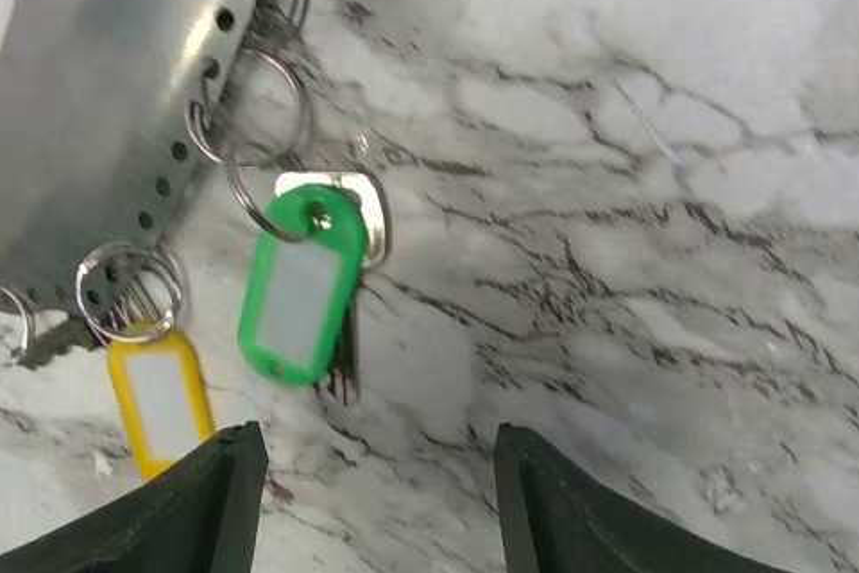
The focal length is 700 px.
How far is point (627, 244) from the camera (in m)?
0.13
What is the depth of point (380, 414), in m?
0.16
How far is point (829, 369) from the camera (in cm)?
12.6
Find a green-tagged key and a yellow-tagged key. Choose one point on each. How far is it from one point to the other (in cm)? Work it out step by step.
Green-tagged key: pixel (301, 283), depth ≈ 15.0 cm
Yellow-tagged key: pixel (158, 382), depth ≈ 17.5 cm
Gap across the image ≈ 4.5 cm
Depth gap = 17.5 − 15.0 = 2.5 cm
Straight-line distance = √(gap across the image² + depth gap²) = √(4.5² + 2.5²) = 5.1 cm
